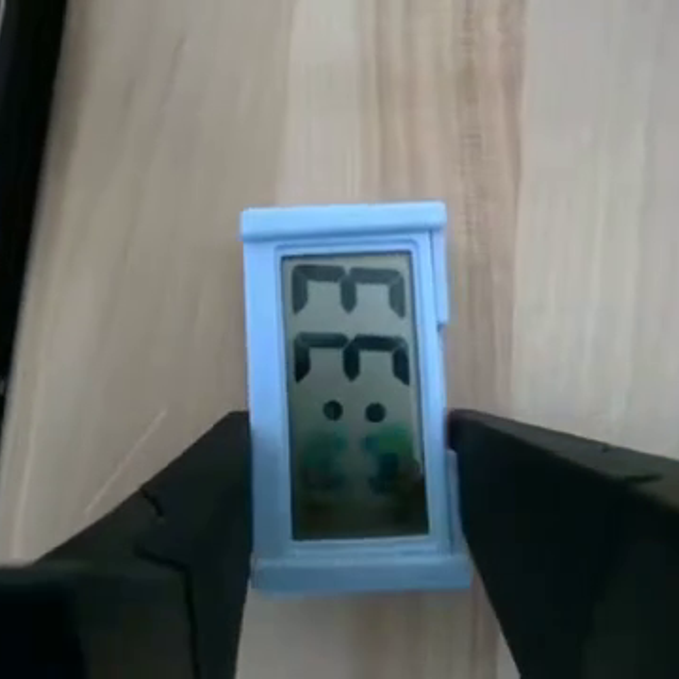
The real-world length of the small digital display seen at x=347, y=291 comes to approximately 4.7 cm.
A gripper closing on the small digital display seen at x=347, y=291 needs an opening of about 2.2 cm.
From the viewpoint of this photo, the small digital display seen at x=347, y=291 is 10.4 cm away.
